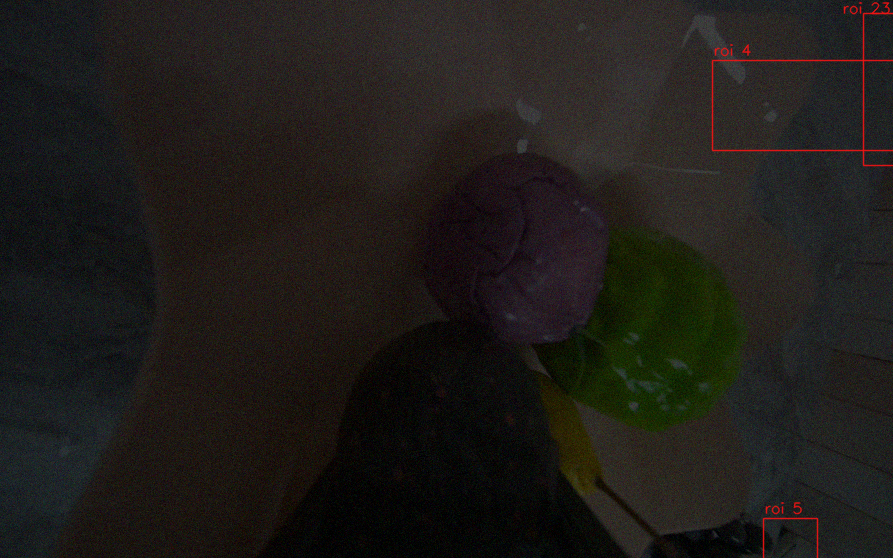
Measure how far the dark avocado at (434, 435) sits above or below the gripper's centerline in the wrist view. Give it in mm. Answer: 35 millimeters up
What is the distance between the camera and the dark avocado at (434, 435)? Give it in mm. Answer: 62 millimeters
